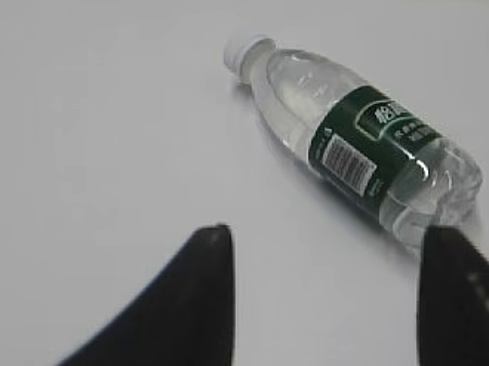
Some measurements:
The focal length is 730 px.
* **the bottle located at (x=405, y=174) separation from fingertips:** 25.1 cm.
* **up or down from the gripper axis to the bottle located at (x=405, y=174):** Down.
